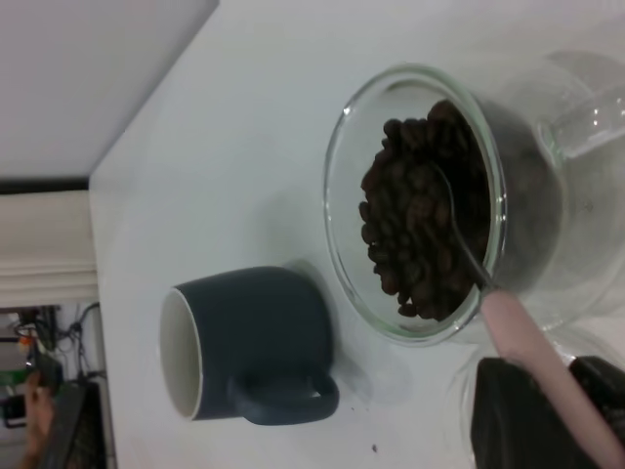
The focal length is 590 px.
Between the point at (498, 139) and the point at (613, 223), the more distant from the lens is the point at (613, 223).
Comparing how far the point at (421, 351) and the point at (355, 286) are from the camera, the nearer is the point at (355, 286).
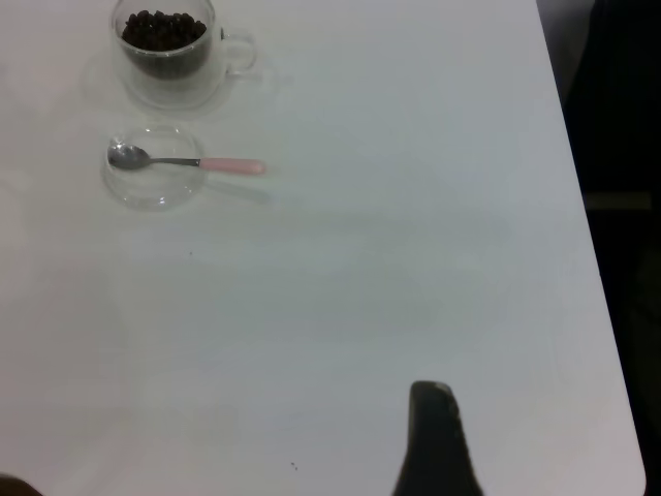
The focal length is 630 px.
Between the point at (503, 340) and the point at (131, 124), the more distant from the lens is the point at (131, 124).
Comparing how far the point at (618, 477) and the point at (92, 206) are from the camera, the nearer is the point at (618, 477).
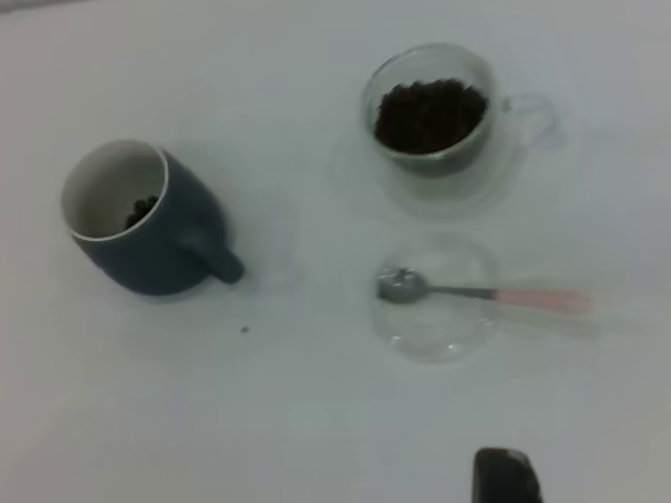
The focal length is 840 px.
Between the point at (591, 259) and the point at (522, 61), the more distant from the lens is the point at (522, 61).
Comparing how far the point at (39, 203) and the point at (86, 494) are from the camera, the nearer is the point at (86, 494).
